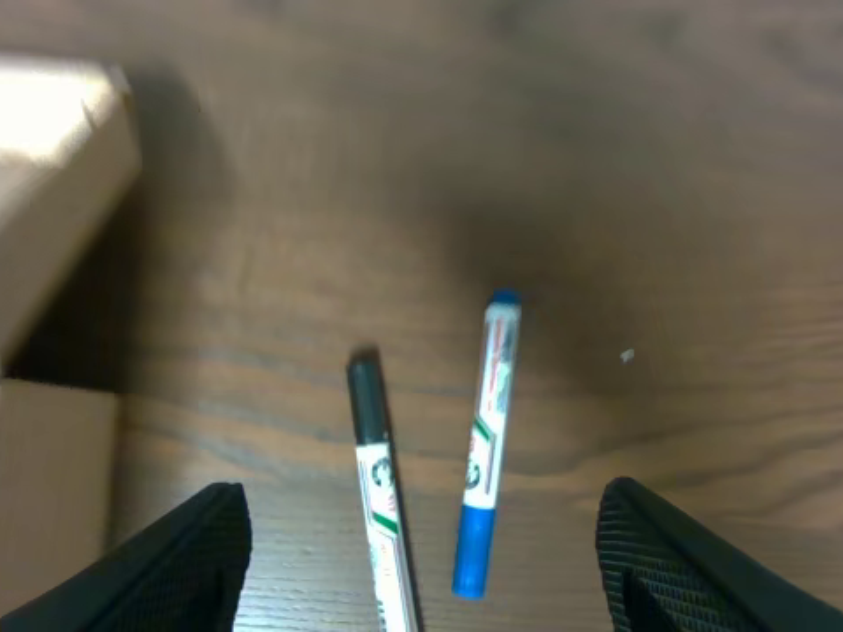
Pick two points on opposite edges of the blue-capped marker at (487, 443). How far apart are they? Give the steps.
Real size ≈ 14.0 cm
Edges: (468, 598), (506, 290)
Size in the image = √((506 − 468)² + (598 − 290)²) = 310 px
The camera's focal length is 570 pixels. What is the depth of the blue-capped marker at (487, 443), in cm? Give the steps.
Depth = focal length × real size ÷ size in the image = 570 × 14.0 ÷ 310 = 25.7 cm
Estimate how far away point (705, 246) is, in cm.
30.2
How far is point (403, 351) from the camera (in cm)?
27.2
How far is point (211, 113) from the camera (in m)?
0.282
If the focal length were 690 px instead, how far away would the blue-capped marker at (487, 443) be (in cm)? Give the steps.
Depth = focal length × real size ÷ size in the image = 690 × 14.0 ÷ 310 = 31.2 cm
